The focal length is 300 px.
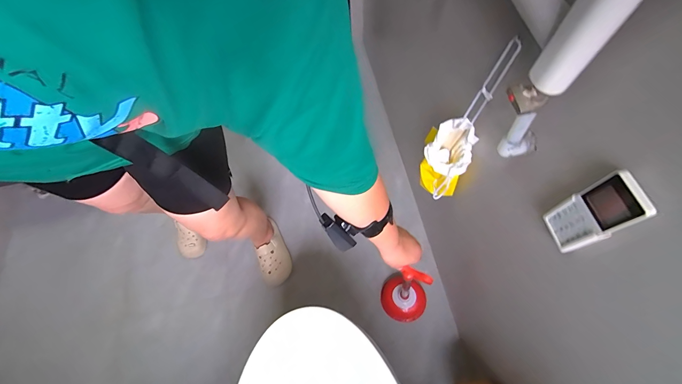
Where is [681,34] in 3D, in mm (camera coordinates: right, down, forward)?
(350, -162, 308)

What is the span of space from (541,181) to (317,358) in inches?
21.67

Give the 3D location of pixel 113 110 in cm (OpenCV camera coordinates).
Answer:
(-16.8, -6.0, 22.2)

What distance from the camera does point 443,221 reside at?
99.3 centimetres

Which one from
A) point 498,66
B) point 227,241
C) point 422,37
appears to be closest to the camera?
point 498,66

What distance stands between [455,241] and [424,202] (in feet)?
0.61

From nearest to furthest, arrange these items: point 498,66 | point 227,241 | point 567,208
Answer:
point 567,208 < point 498,66 < point 227,241

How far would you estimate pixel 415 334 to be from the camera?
1.03 meters

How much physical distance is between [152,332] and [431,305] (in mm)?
1011

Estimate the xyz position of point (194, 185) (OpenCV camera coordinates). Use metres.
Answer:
(-0.228, -0.010, 0.465)

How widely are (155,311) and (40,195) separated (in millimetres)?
749

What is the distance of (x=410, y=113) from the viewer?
0.96 m

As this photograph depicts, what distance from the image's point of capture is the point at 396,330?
105.4cm

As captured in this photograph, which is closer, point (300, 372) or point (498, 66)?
point (498, 66)

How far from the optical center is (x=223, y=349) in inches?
39.99

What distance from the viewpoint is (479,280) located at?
0.87 metres

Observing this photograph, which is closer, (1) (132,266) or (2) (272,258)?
(2) (272,258)

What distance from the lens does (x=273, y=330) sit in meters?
0.66

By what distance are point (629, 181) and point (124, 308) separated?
149.1cm

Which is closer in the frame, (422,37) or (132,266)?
(422,37)

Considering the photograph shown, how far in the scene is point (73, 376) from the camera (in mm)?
1018

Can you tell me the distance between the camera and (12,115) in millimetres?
187

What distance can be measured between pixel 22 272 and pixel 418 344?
1488mm
